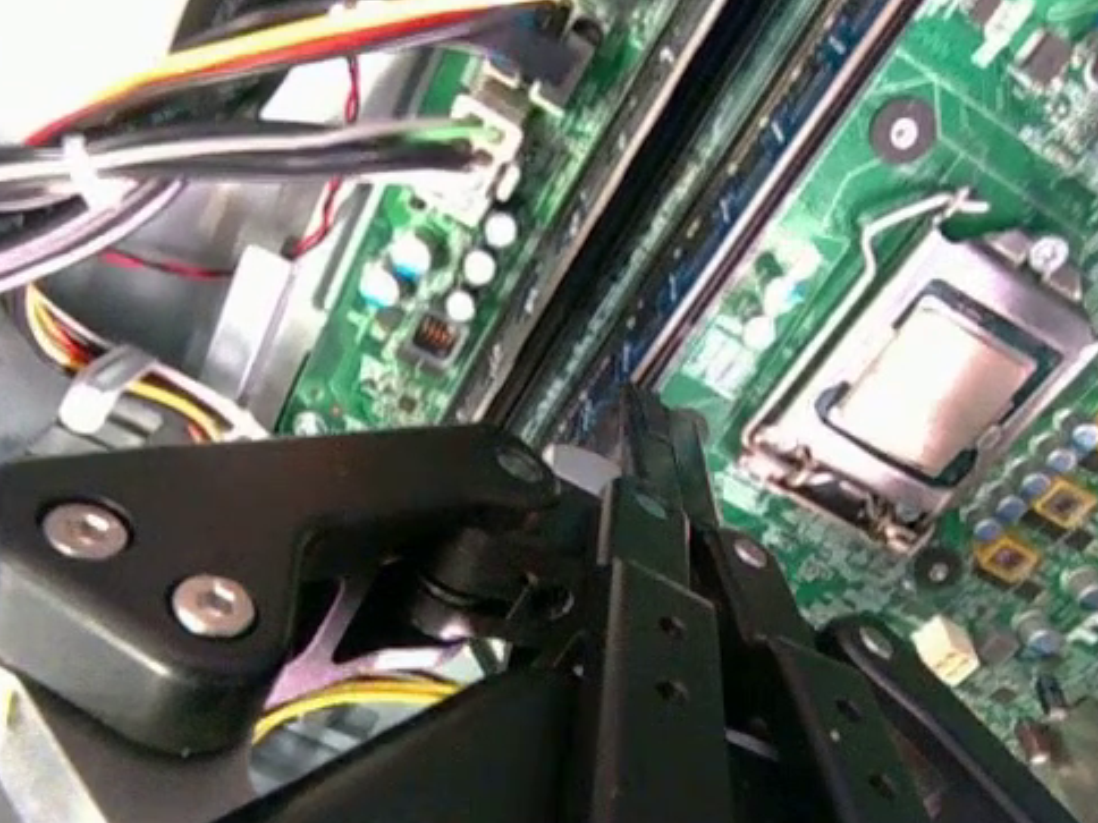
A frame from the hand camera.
depth from camera for the processor socket at (913,393)
(Unit: meters) Digits only. 0.189
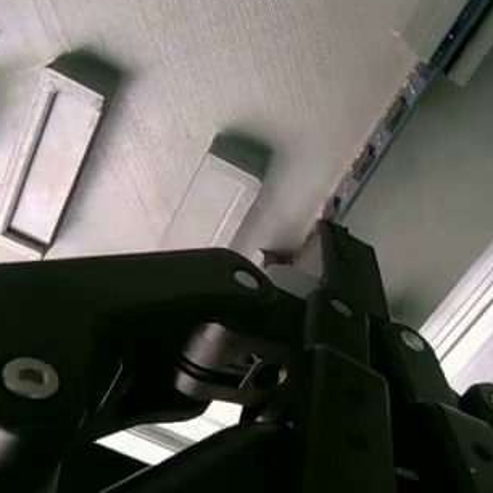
depth from camera for the small grey slotted block at (76,87)
(Unit: meters) Digits only. 0.165
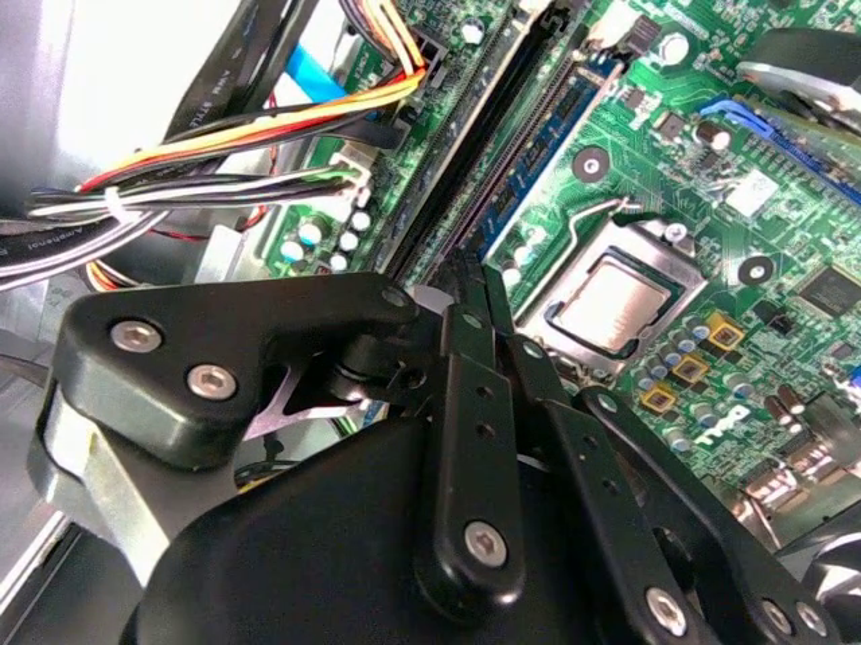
depth from camera for the motherboard at (647,160)
(Unit: meters) Digits only. 0.171
